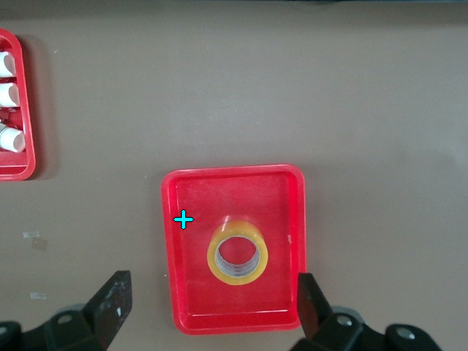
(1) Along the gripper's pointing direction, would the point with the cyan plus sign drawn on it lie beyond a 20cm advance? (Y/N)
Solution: Y
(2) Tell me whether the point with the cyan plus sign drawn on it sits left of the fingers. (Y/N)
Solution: Y
